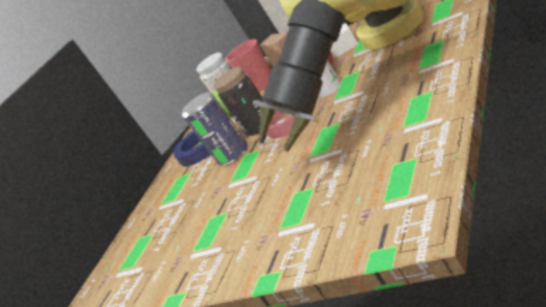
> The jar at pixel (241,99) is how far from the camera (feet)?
Approximately 4.1 feet.
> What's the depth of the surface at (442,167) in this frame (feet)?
Approximately 2.9 feet.
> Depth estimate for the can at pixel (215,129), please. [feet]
Approximately 4.0 feet.
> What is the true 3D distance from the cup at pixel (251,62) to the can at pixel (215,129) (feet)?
Approximately 0.8 feet.
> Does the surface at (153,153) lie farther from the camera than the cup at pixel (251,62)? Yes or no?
Yes.
